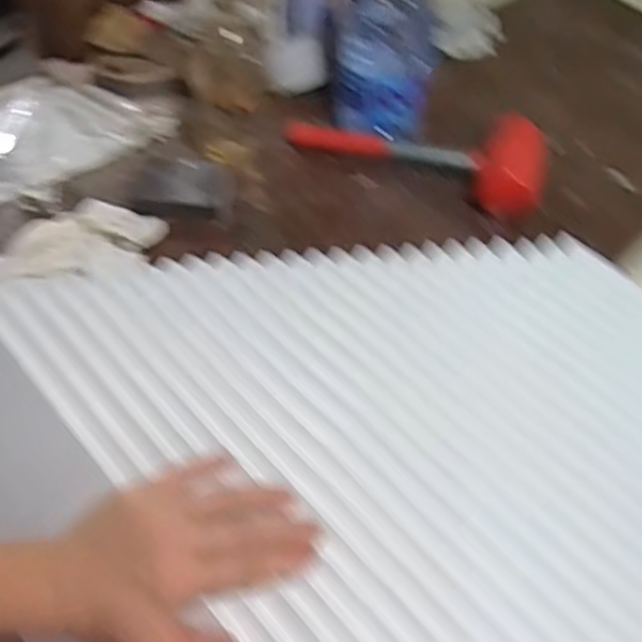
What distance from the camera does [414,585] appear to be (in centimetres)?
48.7

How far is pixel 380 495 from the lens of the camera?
512 mm

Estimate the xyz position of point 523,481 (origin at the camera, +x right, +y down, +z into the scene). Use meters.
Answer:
(0.149, 0.118, 0.501)

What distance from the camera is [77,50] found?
1.03 m

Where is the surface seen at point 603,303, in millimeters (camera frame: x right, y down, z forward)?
(227, -14, 548)

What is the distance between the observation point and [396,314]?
0.55 meters

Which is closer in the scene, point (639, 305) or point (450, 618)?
point (450, 618)

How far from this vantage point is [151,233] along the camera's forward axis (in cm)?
72.0

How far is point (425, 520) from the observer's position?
0.50 meters

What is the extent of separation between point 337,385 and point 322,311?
62 millimetres

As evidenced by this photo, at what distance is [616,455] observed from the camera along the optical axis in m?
0.49

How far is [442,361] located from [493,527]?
0.421ft

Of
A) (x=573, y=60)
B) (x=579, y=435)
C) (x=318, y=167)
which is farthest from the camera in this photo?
(x=573, y=60)

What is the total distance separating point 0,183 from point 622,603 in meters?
0.75

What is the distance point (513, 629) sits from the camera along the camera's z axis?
455mm

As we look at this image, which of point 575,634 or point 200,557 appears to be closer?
point 200,557

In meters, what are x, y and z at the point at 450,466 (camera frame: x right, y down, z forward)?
(0.098, 0.110, 0.515)

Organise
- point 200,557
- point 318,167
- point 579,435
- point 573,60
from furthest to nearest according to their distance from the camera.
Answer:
point 573,60 → point 318,167 → point 579,435 → point 200,557

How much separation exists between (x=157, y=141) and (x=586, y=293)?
56.3 cm

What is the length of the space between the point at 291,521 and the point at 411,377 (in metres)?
0.16

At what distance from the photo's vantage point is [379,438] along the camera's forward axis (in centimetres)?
52.3

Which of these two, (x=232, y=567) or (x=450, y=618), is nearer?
(x=232, y=567)

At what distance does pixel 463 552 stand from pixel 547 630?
0.07m
